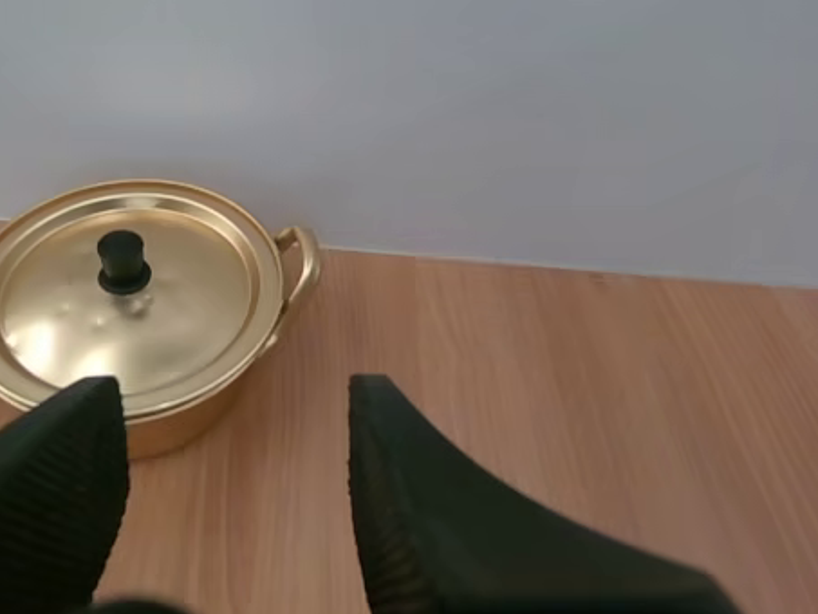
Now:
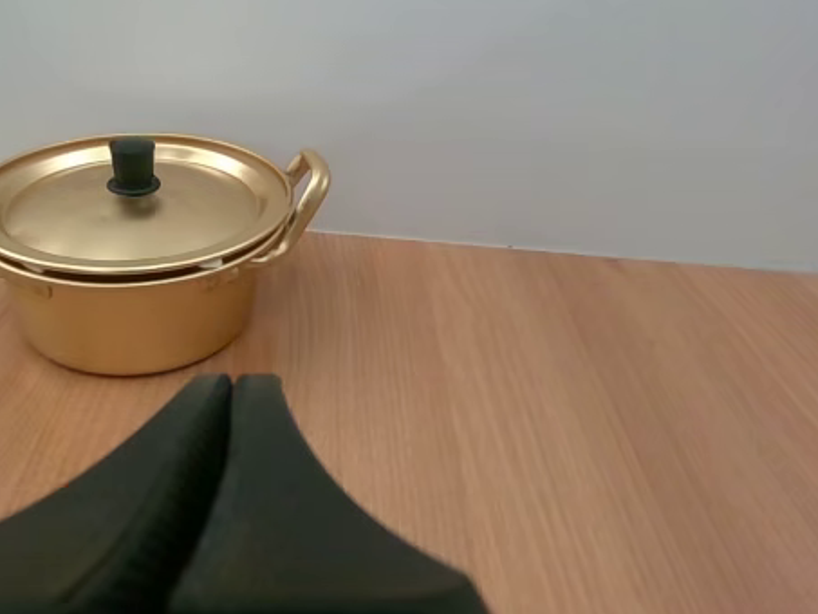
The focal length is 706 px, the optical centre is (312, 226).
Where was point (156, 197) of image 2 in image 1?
[148, 292]
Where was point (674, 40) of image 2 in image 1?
[681, 85]
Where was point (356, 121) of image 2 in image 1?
[347, 154]
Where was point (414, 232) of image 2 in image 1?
[403, 248]
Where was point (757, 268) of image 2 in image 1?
[735, 280]
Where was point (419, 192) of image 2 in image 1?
[410, 215]
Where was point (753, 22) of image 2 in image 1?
[766, 69]
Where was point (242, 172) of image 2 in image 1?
[233, 237]
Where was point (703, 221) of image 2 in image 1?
[688, 241]
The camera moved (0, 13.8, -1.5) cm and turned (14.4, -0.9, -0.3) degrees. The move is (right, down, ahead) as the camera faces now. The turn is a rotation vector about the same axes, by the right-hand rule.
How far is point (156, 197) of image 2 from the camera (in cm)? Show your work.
In image 1: (148, 292)
Lens distortion: small
Without the rotation = (148, 292) rotated by (-14.4, 0.9, 0.3) degrees = (150, 478)
Parallax in y = 478 - 197 = 281 px
Pixels from centre = 478 - 226 = 252 px
Depth = (focal length × move down - pixels from centre × move ahead) / parallax = (706 × 13.8 - 252 × (-1.5)) / 281 = (9742.8 - (-378)) / 281 = 10120.8 / 281 = 36.0 cm
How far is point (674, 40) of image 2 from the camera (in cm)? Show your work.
In image 1: (681, 85)
Lens distortion: small
Without the rotation = (681, 85) rotated by (-14.4, 0.9, 0.3) degrees = (689, 266)
Parallax in y = 266 - 40 = 226 px
Pixels from centre = 266 - 226 = 40 px
Depth = (focal length × move down - pixels from centre × move ahead) / parallax = (706 × 13.8 - 40 × (-1.5)) / 226 = (9742.8 - (-60)) / 226 = 9802.8 / 226 = 43.4 cm
